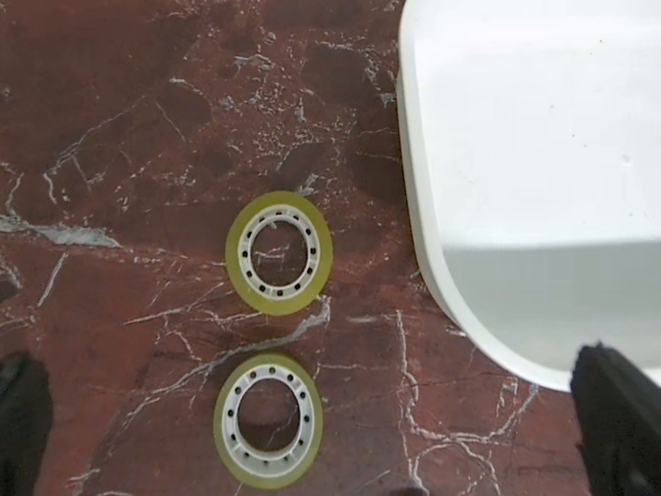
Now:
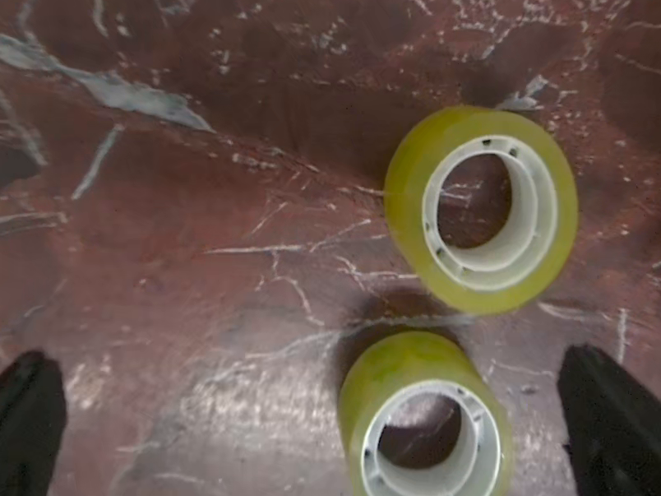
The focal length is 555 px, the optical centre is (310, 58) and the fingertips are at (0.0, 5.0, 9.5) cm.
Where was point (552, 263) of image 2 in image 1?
[321, 276]
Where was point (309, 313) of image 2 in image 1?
[191, 353]
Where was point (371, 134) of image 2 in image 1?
[216, 228]
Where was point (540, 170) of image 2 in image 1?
[308, 224]
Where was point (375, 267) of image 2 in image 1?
[230, 313]
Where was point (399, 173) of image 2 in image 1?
[229, 246]
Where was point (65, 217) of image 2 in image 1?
[34, 318]
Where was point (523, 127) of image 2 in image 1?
[293, 199]
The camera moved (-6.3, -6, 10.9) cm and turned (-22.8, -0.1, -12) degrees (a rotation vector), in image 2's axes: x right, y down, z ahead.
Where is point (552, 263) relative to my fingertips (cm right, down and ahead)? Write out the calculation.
Match in image 1: (321, 276)
Lens distortion: small
Corrected for the turn = (321, 276) rotated by (22.8, 0.1, 12) degrees = (301, 44)
Shift in x = 301 − 552 = -251 px
Pixels from centre = 301 − 310 = -9 px
Depth = (focal length × move right − pixels from centre × move ahead) / shift = (555 × (-6.3) − (-9) × 10.9) / (-251) = (-3496.5 − (-98.1)) / (-251) = -3398.4 / (-251) = 13.5 cm
Right of the camera ≈ 5.9 cm
Down from the camera ≈ 4.7 cm
Offset = (right, down, depth) − fingertips = (5.9, 4.7, 13.5) − (0.0, 5.0, 9.5) = (5.9, -0.3, 4.0) cm
Would the fingertips close on that exact spot? no
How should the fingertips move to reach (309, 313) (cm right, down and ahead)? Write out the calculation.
Match in image 1: (191, 353)
Lens distortion: small
Corrected for the turn = (191, 353) rotated by (22.8, 0.1, 12) degrees = (174, 83)
Shift in y = 83 − 313 = -230 px
Pixels from centre = 83 − 58 = 25 px
Depth = (focal length × move down − pixels from centre × move ahead) / shift = (555 × (-6) − 25 × 10.9) / (-230) = (-3330 − 272.5) / (-230) = -3602.5 / (-230) = 15.7 cm
Right of the camera ≈ 0.0 cm
Down from the camera ≈ 6.8 cm
Offset = (right, down, depth) − fingertips = (0.0, 6.8, 15.7) − (0.0, 5.0, 9.5) = (0.0, 1.8, 6.2) cm
Would the fingertips close on that exact spot? no
